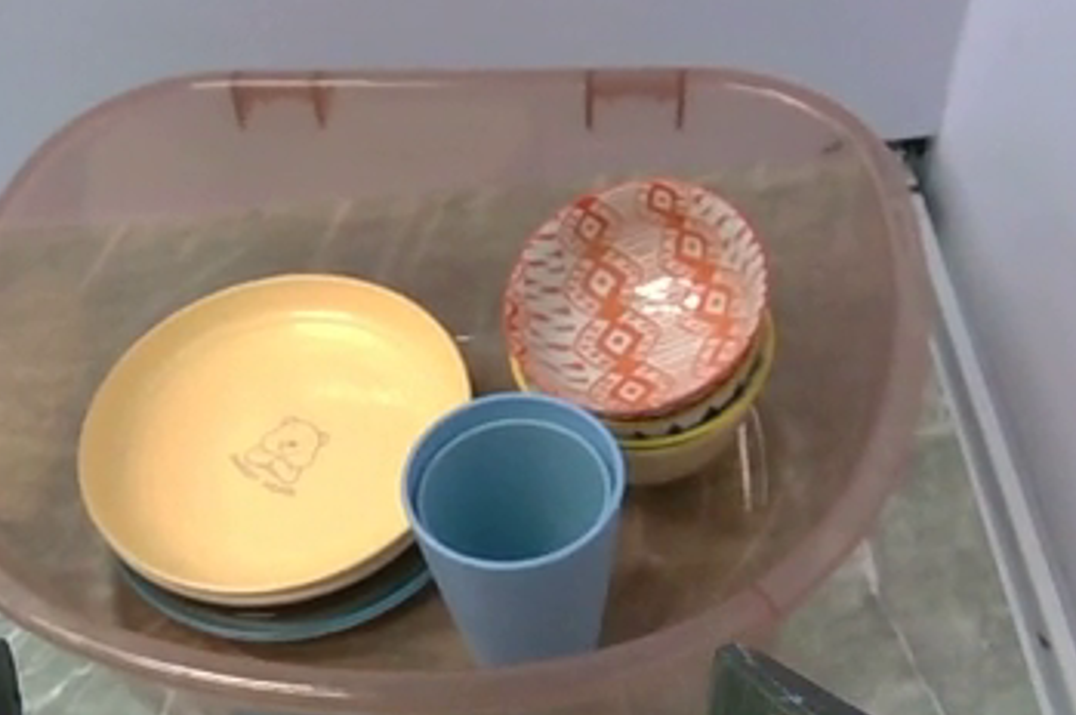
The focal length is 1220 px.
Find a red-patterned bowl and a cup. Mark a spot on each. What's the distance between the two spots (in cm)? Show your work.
Red-patterned bowl: at (639, 285), depth ≈ 58.7 cm
Cup: at (516, 479), depth ≈ 52.5 cm
Offset across the image ≈ 11.7 cm
Depth offset = 58.7 − 52.5 = 6.2 cm
Total distance = √(offset across the image² + depth offset²) = √(11.7² + 6.2²) = 13.2 cm
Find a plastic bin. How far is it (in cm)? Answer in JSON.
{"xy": [408, 180], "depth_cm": 61.7}
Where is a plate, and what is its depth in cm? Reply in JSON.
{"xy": [248, 433], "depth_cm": 63.0}
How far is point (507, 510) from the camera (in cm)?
54.1
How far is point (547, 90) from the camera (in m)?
0.576
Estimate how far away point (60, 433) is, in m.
0.615
